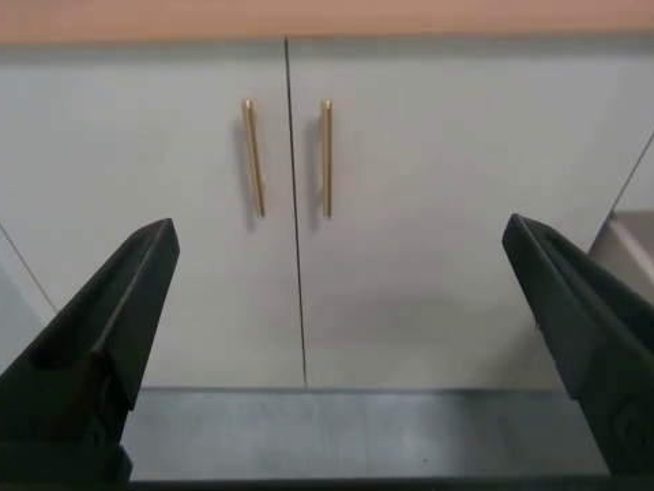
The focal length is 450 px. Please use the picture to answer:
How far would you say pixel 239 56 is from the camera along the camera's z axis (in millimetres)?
404

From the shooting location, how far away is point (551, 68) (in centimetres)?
41.9

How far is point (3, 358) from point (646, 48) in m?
0.828

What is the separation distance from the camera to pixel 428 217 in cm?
53.5

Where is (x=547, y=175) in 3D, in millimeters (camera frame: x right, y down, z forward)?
(243, -78, 500)

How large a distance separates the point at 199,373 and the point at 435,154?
0.553 m

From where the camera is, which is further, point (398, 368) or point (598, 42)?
point (398, 368)

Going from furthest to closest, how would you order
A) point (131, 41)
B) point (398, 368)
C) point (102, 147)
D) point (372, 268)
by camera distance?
point (398, 368), point (372, 268), point (102, 147), point (131, 41)

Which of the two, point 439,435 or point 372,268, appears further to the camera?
point 439,435

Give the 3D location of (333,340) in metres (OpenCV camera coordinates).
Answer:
(0.010, 0.147, 0.697)

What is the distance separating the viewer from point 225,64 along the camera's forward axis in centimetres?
40.8

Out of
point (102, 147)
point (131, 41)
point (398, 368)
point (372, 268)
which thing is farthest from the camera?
point (398, 368)

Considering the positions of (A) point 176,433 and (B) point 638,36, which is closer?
(B) point 638,36

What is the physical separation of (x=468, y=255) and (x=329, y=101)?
0.278 meters

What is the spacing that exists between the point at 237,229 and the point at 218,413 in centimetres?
52.1

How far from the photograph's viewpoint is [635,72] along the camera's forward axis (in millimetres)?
425

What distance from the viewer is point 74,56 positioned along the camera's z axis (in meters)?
0.401

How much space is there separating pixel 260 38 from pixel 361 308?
387mm

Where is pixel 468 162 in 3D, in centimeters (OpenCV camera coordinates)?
(15.2, -8.9, 48.7)

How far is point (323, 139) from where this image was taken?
0.455 metres

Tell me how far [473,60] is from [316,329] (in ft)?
1.390

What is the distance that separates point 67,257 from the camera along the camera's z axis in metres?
0.570

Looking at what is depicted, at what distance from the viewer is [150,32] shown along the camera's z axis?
380 millimetres
